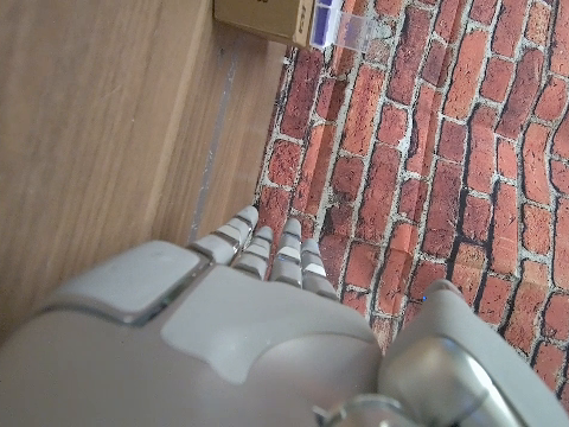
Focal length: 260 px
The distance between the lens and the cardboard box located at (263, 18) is 0.215 m.
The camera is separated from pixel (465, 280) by 0.501 m.
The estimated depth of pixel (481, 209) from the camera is 0.514 m.
